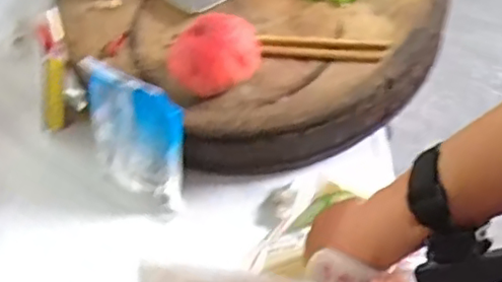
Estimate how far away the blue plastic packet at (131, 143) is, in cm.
67.2
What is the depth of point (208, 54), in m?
0.619
